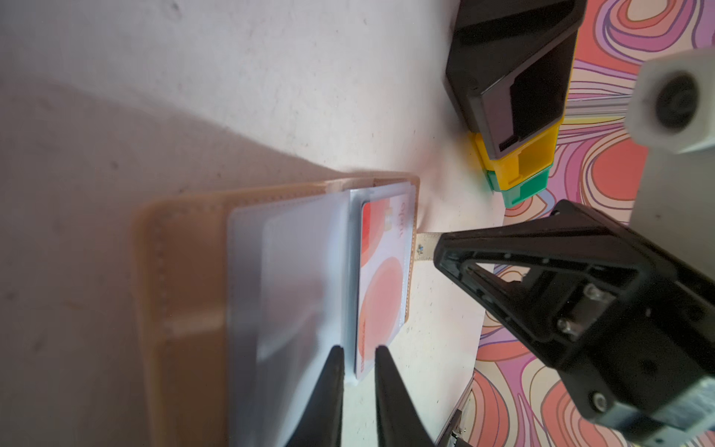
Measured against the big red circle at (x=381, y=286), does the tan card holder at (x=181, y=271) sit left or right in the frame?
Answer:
left
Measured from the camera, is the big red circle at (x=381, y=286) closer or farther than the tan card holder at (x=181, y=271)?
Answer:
farther
